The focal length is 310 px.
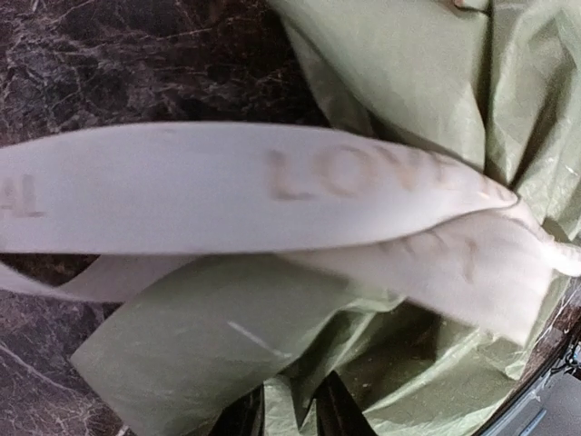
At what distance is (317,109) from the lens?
0.084m

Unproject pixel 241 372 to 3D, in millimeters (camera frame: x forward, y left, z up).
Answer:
(64, 9, -35)

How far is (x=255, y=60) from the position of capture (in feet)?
0.244

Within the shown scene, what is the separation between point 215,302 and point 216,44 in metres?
0.062

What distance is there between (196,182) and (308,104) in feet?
0.143

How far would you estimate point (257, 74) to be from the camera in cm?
7.5

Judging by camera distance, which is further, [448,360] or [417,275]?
[448,360]

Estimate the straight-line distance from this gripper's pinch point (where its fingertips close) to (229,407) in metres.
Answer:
0.030

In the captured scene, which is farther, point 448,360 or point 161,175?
point 448,360

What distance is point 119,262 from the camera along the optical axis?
69 millimetres

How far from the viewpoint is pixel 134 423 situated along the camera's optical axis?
0.209 feet

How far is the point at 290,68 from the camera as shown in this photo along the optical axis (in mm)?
78

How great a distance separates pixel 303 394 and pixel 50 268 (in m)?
0.081

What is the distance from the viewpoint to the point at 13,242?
54 millimetres

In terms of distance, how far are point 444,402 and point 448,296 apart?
5.5 cm

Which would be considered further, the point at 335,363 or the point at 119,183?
the point at 335,363

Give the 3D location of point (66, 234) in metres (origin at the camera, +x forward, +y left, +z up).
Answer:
(0.055, 0.046, -0.003)

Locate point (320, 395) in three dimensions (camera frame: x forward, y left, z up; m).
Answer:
(0.078, -0.011, -0.050)

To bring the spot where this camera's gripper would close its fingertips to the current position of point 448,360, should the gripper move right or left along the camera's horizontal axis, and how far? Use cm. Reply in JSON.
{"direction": "right", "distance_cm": 5.1}

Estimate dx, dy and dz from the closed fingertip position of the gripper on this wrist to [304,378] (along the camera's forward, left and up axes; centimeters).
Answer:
(-1.1, -0.4, 0.8)

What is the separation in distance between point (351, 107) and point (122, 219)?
0.057 m

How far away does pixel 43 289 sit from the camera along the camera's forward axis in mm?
68

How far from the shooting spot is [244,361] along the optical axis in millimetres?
63
